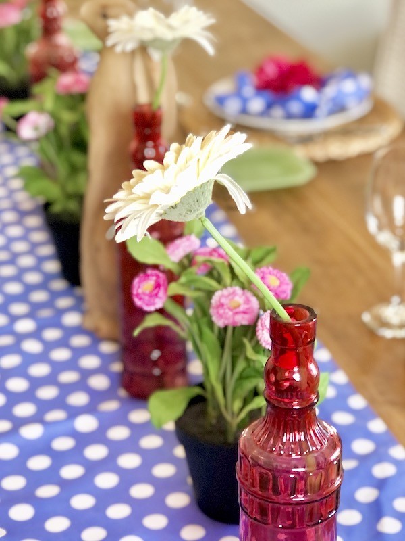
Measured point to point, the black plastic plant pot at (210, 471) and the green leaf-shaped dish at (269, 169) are 66.3 cm apart.
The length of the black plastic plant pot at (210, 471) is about 9.8 cm.
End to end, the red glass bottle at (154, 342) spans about 26.9 cm.
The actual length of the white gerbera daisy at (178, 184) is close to 10.1 cm.
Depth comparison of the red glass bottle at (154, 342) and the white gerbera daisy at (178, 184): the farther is the red glass bottle.
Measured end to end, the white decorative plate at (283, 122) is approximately 21.3 cm.
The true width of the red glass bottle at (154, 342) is 5.7 cm.
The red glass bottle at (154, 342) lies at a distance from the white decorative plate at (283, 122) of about 58.5 cm.
